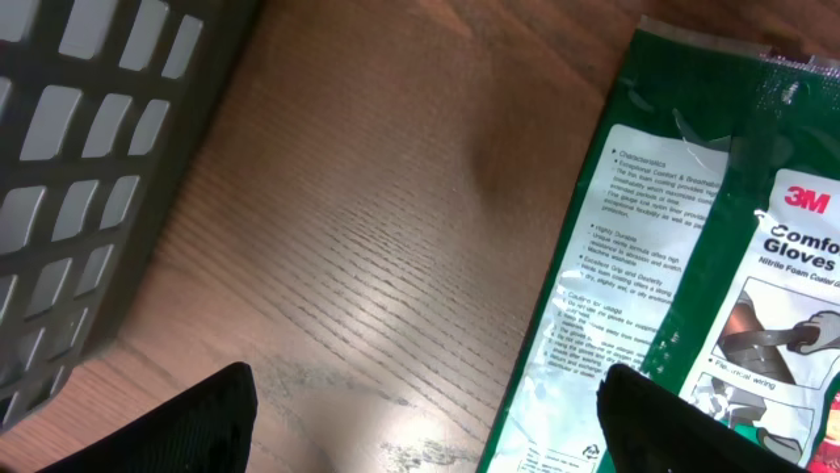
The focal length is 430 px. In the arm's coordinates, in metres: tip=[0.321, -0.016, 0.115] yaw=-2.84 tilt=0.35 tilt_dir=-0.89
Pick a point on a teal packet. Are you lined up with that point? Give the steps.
Teal packet: at (689, 294)
Going straight down, the gripper lands at: (454, 270)
Error right in the image ≈ 0.106 m
Error up in the image ≈ -0.004 m
Image right, in the arm's axes = (cos(yaw), sin(yaw)) = (cos(-2.84), sin(-2.84)) = (-0.955, -0.297)
Image up, in the arm's axes = (-sin(yaw), cos(yaw)) = (0.297, -0.955)
Move = error right × image right + error up × image up = 0.106 × (-0.955, -0.297) + (-0.004) × (0.297, -0.955) = (-0.102, -0.028) m
New position = tip + move = (0.321, -0.016) + (-0.102, -0.028) = (0.219, -0.044) m
Distance to move = √((-0.102)² + (-0.028)²) = 0.106 m
Lined up (within 0.02 m)? 0.106 ≥ 0.02, so no
